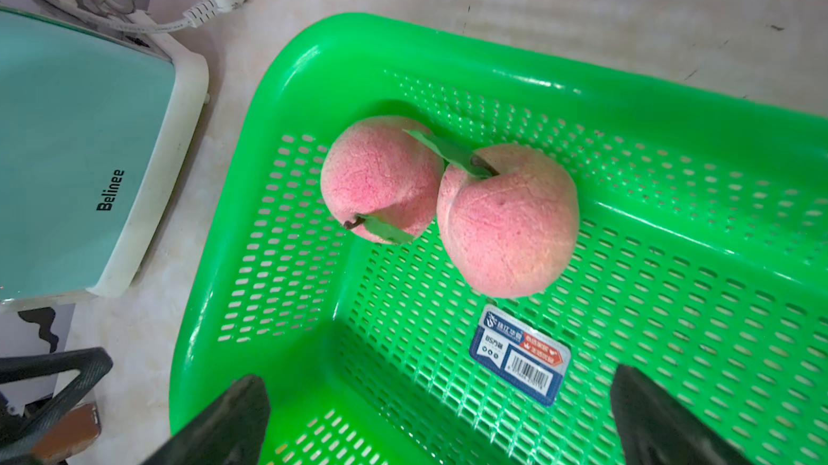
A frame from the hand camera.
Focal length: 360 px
Operator: Which is closer to your fingertips, the peach at x=508, y=219 or the green basket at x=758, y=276?
Robot: the peach
